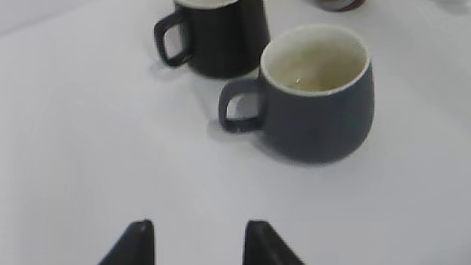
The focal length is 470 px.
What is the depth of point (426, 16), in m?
0.477
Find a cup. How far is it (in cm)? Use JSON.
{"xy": [331, 126], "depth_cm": 34.4}
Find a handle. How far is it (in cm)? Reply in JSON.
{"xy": [235, 88], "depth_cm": 36.7}
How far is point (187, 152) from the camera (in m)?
0.414
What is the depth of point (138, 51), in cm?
52.6
